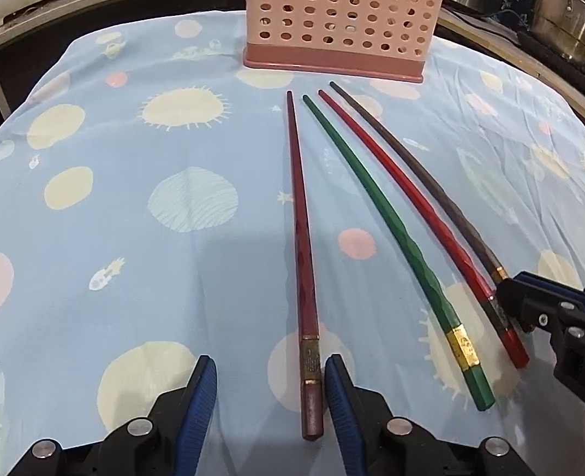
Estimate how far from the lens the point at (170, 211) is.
The distance between the lens and the point at (170, 211) is 0.166 m.
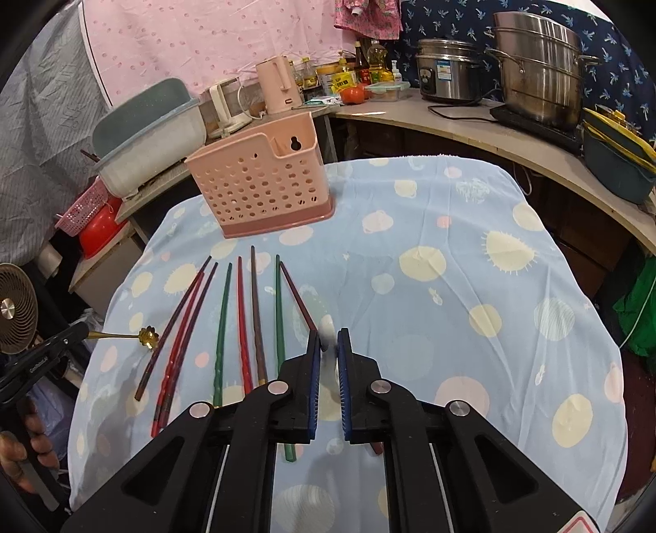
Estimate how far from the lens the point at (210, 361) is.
The distance between the lens and the point at (210, 361) is 0.239 m.
